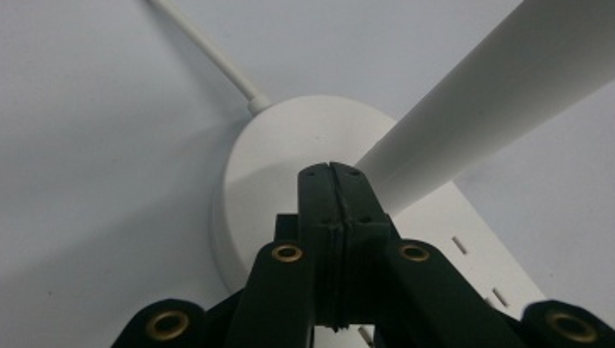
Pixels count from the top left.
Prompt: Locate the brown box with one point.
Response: I can't spot any brown box.

Prompt: Give the pixel coordinates of a tube.
Response: column 512, row 78

